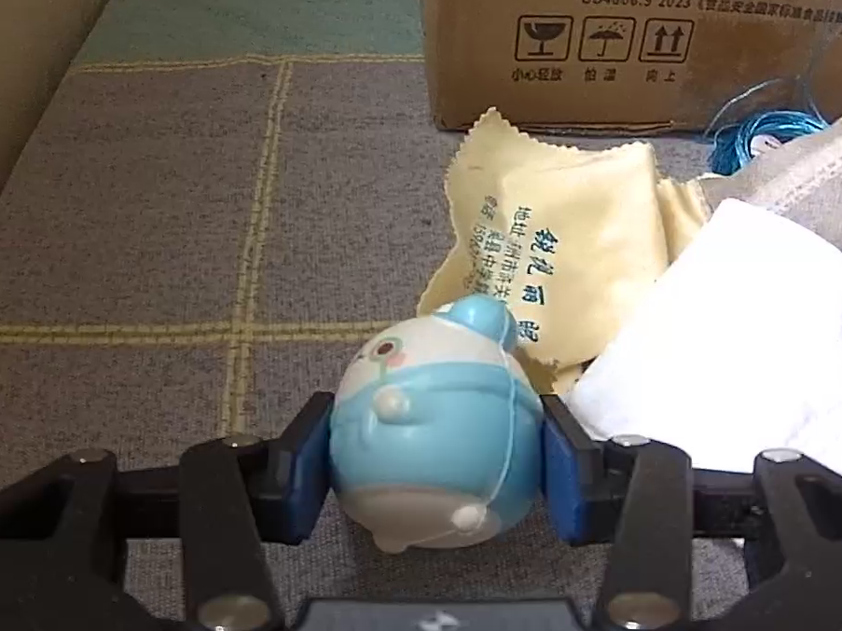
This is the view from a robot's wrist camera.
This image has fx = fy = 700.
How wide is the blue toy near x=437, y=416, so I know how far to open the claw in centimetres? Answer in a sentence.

The breadth of the blue toy near x=437, y=416 is about 4.0 centimetres.

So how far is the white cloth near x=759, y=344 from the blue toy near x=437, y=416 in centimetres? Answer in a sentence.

The actual distance between the white cloth near x=759, y=344 and the blue toy near x=437, y=416 is close to 11.0 centimetres.

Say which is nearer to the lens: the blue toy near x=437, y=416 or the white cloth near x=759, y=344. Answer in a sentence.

For the blue toy near x=437, y=416 versus the white cloth near x=759, y=344, closer to the camera is the blue toy.

